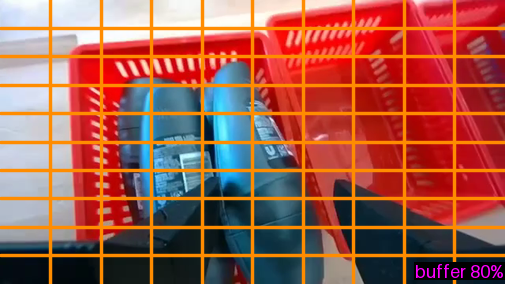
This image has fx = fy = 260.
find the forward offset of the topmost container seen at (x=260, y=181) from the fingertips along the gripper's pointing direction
7 mm.
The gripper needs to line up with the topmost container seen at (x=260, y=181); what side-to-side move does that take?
7 mm left.
